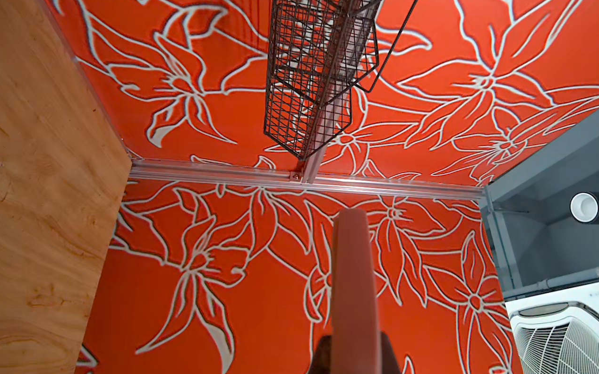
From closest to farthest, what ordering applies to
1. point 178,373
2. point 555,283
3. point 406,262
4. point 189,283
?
point 178,373 → point 189,283 → point 406,262 → point 555,283

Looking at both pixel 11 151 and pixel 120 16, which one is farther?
pixel 120 16

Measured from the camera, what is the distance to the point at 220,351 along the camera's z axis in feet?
2.255

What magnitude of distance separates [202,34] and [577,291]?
2.187 m

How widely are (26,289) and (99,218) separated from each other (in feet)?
0.591

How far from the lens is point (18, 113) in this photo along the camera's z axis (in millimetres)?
397

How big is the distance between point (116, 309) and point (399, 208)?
0.680 metres

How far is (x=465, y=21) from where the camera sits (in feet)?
1.384

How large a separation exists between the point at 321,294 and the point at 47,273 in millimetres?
490

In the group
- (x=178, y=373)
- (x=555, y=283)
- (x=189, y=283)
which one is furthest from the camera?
(x=555, y=283)

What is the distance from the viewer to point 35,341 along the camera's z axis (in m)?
0.473

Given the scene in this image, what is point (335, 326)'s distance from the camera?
0.245ft

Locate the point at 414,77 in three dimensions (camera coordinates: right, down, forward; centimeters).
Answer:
(20.2, -18.0, 52.3)

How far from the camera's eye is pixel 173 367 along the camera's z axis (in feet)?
2.195

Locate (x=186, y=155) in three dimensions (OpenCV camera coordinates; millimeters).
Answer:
(-253, -72, 779)

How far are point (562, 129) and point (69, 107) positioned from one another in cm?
91.6

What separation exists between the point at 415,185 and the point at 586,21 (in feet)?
1.747

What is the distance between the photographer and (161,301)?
0.712m

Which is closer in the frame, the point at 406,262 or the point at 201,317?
the point at 201,317

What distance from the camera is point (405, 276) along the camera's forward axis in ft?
2.595

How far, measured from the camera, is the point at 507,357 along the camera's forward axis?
2.424ft

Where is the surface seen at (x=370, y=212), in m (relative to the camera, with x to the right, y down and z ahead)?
(0.199, 0.062, 0.854)

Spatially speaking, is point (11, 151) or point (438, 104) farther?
point (438, 104)
